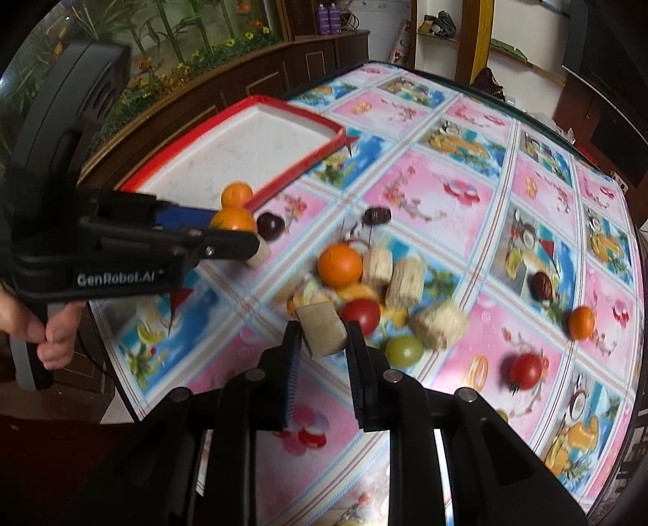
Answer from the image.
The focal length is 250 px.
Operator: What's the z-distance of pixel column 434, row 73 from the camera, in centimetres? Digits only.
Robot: 103.1
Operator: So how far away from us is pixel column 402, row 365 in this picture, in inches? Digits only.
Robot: 6.1
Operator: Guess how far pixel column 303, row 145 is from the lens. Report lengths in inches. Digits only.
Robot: 11.9
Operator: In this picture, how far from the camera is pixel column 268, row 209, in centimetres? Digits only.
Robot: 25.7
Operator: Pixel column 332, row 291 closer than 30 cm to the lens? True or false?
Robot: True
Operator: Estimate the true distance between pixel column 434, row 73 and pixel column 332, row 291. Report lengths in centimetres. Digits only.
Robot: 158.4
